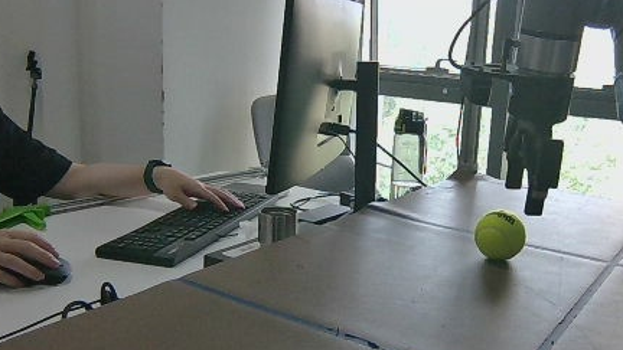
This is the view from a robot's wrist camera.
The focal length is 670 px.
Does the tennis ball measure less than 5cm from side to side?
No
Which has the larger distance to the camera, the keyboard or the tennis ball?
The keyboard
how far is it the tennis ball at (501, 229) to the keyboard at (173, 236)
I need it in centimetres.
Approximately 60.0cm
